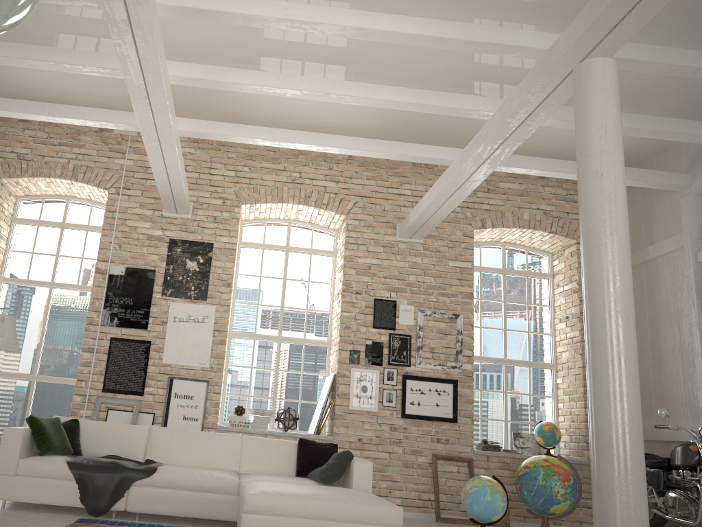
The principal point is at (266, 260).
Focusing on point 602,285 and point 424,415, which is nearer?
point 602,285

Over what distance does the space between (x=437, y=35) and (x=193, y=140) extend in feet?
13.7

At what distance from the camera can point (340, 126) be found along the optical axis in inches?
318

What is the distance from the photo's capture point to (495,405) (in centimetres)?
843

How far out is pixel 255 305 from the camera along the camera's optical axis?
8.59 meters

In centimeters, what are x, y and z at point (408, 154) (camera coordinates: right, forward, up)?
(166, 719, 124)

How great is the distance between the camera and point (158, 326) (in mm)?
7744

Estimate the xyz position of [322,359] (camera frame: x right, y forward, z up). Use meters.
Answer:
(0.77, 8.46, -1.37)

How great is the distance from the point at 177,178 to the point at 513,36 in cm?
368

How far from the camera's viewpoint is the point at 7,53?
5.94 m

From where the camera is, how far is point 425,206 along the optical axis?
7.09 m

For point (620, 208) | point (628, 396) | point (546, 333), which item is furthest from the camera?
point (546, 333)

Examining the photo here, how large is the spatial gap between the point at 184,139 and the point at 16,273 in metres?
2.99

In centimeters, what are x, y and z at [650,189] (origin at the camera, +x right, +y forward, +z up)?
(505, 804, 93)

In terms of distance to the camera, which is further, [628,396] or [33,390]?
[33,390]

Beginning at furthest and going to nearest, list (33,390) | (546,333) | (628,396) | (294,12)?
1. (546,333)
2. (33,390)
3. (294,12)
4. (628,396)

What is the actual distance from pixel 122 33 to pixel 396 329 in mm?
5127

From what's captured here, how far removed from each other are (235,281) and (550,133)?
455 centimetres

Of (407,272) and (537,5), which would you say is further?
(407,272)

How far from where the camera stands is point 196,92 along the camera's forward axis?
7.56 meters

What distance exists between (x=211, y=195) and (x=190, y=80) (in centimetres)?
238

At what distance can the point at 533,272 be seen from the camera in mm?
8948

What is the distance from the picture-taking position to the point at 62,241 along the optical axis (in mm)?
8673
